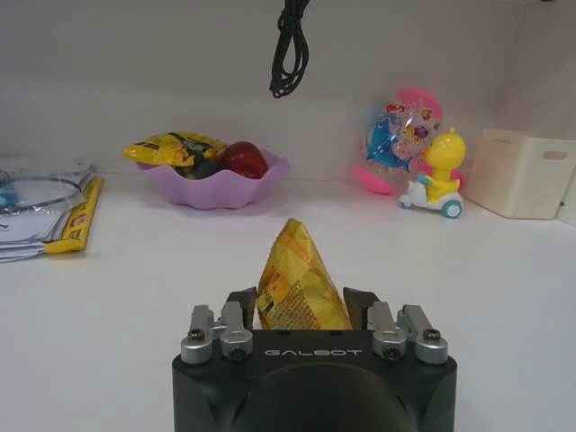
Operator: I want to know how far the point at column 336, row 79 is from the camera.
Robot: ~0.596 metres
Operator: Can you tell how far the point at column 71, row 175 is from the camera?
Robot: ~0.479 metres
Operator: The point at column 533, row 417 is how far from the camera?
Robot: ~0.193 metres
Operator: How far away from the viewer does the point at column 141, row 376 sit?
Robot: ~0.197 metres
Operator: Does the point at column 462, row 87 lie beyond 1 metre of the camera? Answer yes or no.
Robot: no
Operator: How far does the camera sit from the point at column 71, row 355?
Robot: ~0.207 metres
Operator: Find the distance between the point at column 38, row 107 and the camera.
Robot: ~0.533 metres
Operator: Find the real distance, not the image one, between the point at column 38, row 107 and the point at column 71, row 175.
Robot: ~0.149 metres
